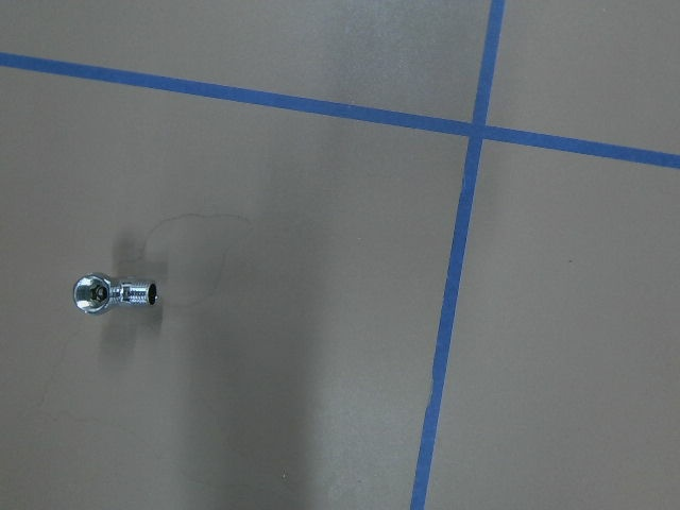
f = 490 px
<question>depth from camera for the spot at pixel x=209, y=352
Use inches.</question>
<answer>14.3 in</answer>
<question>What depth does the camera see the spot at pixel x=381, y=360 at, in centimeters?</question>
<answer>36.0 cm</answer>
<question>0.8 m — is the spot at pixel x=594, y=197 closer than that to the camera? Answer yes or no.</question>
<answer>yes</answer>
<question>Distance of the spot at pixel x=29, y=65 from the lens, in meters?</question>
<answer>0.367 m</answer>
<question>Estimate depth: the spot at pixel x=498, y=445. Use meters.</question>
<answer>0.358 m</answer>
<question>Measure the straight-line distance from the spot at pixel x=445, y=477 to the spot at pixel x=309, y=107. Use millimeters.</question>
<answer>290 mm</answer>
